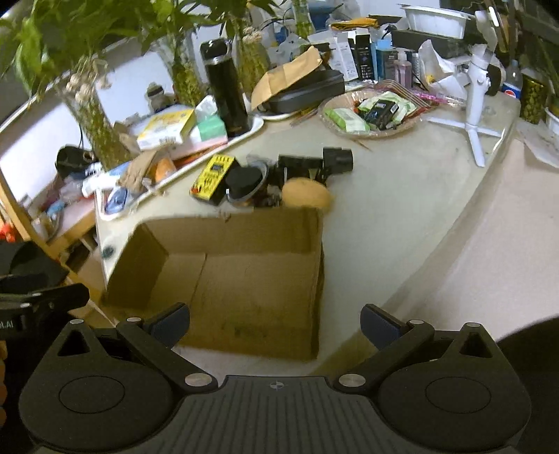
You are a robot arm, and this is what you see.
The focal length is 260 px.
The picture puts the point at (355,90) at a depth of 63.8 cm.
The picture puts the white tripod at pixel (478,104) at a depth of 35.5 cm.
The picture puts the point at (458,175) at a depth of 36.5 cm.
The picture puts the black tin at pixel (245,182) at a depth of 37.8 cm.
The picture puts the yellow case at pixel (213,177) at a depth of 41.3 cm.
